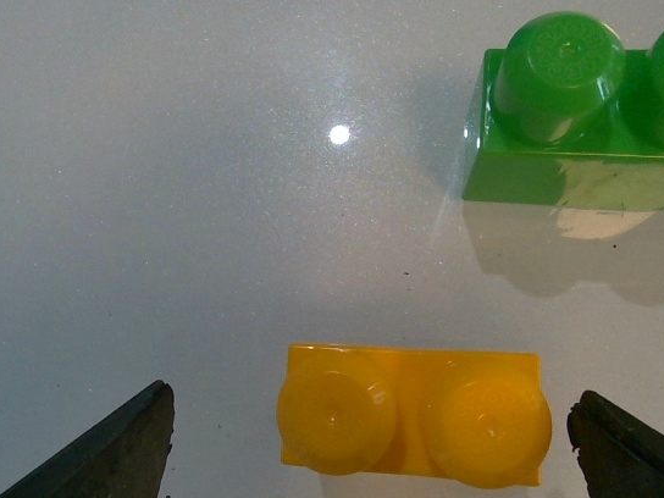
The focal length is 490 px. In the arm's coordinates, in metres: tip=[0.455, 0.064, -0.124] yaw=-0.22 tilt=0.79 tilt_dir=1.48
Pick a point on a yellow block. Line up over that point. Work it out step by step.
Yellow block: pixel (413, 415)
Spot straight below the gripper: (368, 401)
Error right in the image ~ 0.011 m
Error up in the image ~ -0.002 m
Image right, in the arm's axes = (cos(yaw), sin(yaw)) = (cos(-0.22), sin(-0.22)) = (0.976, -0.218)
Image up, in the arm's axes = (-sin(yaw), cos(yaw)) = (0.218, 0.976)
Move = error right * image right + error up * image up = 0.011 * (0.976, -0.218) + (-0.002) * (0.218, 0.976) = (0.010, -0.004) m
Goal = tip + move = (0.455, 0.064) + (0.010, -0.004) = (0.465, 0.060) m
Length of the move = sqrt(0.010**2 + (-0.004)**2) = 0.011 m
Already lined up (within 0.02 m)? 0.011 < 0.02, so yes
